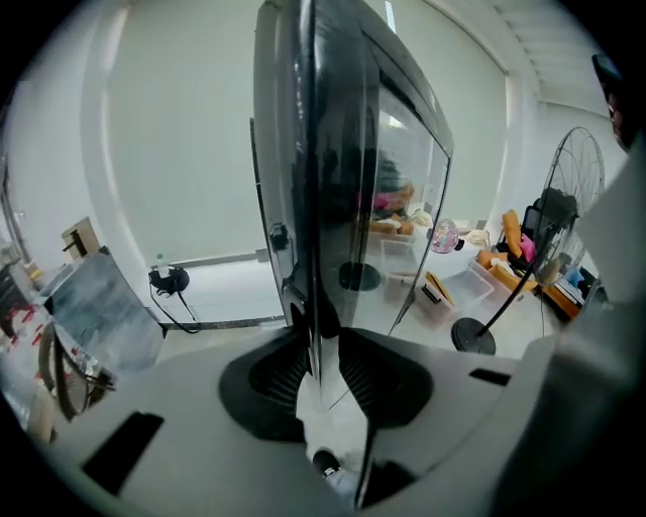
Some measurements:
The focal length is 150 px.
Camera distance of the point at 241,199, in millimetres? about 724 mm
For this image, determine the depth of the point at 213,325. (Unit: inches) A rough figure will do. about 35 in
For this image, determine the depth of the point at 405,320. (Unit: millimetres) about 978 mm
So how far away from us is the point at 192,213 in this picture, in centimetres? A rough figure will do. about 68 cm
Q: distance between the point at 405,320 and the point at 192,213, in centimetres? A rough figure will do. about 153 cm
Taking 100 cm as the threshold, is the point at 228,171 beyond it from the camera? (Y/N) N
